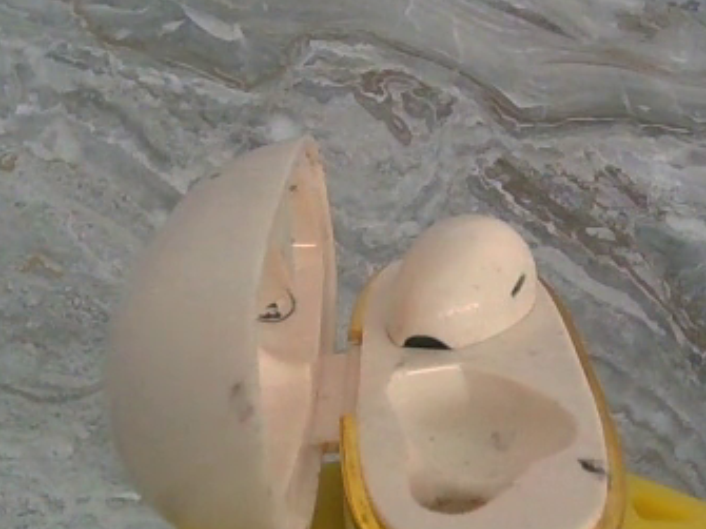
The distance between the lens and the open case seen at [475, 452] is 70 mm.
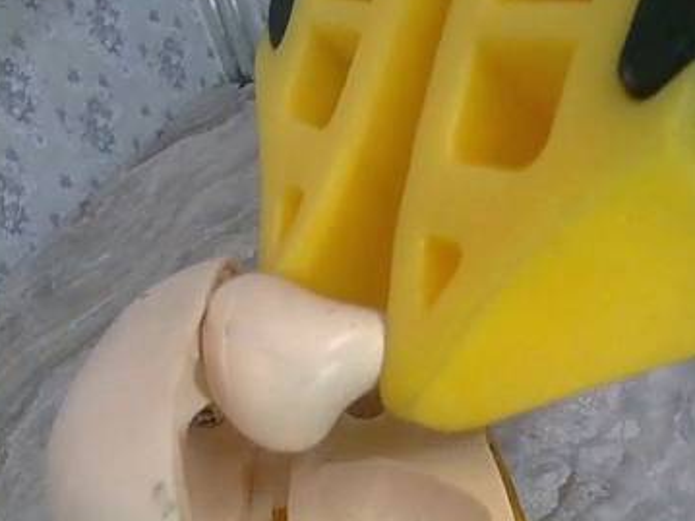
The distance between the lens and the earbud seen at [285, 355] is 56 mm.
